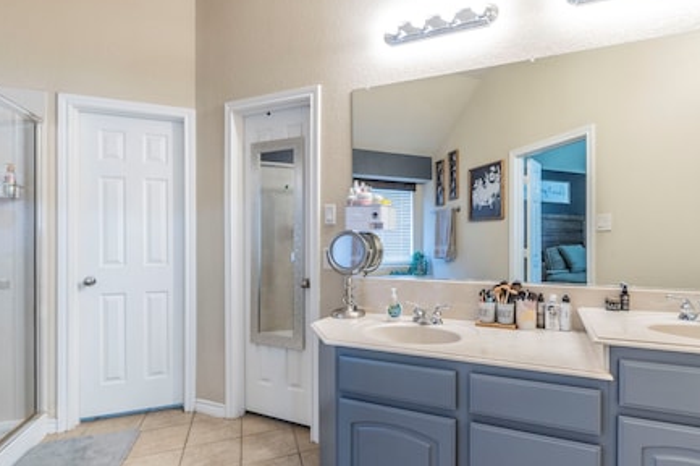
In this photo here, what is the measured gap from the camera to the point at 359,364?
5.36ft

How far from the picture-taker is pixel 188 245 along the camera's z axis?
9.93ft

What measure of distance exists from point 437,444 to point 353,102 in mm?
1777

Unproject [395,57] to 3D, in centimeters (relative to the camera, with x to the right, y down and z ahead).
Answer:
(26, -95, 227)

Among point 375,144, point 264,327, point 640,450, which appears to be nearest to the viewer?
point 640,450

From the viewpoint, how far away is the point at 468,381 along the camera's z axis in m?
1.40

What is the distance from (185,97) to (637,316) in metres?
3.03

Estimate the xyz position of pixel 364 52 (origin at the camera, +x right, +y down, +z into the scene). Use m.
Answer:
(0.10, -1.01, 2.37)

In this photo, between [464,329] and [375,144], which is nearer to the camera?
[464,329]

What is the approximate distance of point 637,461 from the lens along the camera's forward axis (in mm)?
1124

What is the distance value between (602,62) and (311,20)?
1650 millimetres

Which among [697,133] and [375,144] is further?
[375,144]

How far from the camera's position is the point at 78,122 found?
2.97 m

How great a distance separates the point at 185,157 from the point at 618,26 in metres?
2.68

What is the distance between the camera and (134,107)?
9.84ft

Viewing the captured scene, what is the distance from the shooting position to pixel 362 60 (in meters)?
2.37

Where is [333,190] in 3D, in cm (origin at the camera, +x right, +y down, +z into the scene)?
(-7, -24, 244)

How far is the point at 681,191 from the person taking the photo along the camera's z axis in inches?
61.3

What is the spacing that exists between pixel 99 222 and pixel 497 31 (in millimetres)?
2722

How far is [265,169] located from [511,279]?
1730mm

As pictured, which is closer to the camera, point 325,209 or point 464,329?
point 464,329

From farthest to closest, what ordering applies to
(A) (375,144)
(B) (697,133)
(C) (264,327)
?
(C) (264,327)
(A) (375,144)
(B) (697,133)

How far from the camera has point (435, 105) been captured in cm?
217
